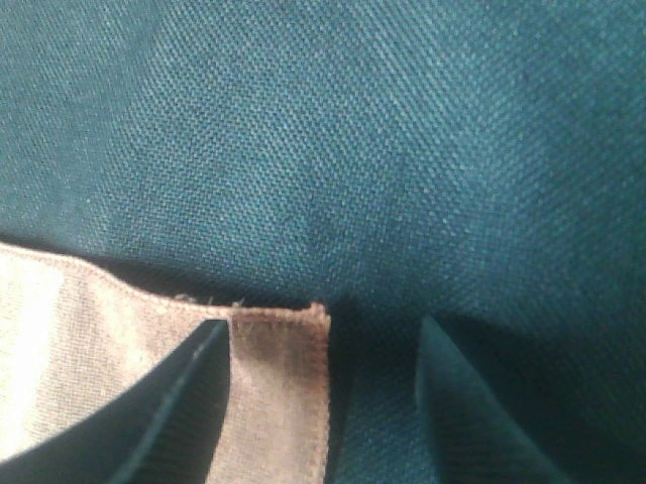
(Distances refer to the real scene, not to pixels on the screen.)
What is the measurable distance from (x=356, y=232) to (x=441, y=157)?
28 millimetres

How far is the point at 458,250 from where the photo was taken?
0.396ft

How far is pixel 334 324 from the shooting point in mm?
130

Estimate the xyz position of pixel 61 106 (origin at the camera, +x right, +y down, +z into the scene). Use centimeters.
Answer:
(-8.5, -3.8, 16.5)

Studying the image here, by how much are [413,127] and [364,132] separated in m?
0.012

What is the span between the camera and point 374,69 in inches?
5.11

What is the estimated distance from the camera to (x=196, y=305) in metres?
0.139

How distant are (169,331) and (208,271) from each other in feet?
0.064

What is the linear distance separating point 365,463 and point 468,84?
9.6 cm

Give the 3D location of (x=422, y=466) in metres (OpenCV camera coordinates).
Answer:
(0.024, 0.058, 0.122)

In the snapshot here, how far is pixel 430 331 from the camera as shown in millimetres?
112

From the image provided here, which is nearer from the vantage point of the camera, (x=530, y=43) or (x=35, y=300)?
(x=530, y=43)

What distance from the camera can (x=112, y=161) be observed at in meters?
0.156

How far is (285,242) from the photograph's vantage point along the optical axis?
0.444 ft

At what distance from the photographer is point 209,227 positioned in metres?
0.143

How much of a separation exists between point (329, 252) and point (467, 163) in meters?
0.041

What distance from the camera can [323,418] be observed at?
128 millimetres

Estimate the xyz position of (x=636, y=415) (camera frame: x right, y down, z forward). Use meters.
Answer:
(0.066, 0.040, 0.107)

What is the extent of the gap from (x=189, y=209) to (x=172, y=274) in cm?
2.0
